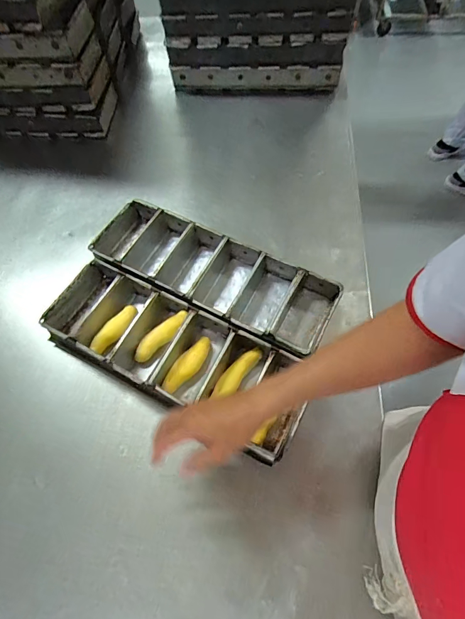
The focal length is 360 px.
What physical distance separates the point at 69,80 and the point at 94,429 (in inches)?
30.68

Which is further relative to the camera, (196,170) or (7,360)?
(196,170)

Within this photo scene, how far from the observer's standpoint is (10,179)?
86.1 cm

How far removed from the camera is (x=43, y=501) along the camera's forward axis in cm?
56.0

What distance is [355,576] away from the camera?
1.597ft

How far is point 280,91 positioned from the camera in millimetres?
968

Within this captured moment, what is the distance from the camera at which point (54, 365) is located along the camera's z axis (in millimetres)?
665

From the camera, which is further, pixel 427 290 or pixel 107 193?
pixel 107 193

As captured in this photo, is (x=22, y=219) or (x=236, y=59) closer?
(x=22, y=219)

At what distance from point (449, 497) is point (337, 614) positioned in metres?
0.303

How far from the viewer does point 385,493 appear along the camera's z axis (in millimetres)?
457

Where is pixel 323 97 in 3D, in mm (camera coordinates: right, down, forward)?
(253, -588, 988)

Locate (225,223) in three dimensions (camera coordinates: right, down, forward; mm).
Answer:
(-16, -193, 798)

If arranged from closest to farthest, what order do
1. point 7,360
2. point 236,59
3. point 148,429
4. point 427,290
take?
point 427,290 → point 148,429 → point 7,360 → point 236,59

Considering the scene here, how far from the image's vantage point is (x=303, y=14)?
0.843m

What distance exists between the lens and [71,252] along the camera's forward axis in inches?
31.04

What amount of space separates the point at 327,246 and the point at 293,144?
0.302m

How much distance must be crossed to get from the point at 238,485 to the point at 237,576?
114 millimetres

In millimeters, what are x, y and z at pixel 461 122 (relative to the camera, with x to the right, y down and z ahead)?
(1118, -915, 1739)

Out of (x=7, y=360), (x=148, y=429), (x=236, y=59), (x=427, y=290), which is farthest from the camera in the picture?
(x=236, y=59)

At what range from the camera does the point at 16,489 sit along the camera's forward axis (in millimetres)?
570

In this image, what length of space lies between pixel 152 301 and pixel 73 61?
0.591 meters

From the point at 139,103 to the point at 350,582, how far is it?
4.167ft
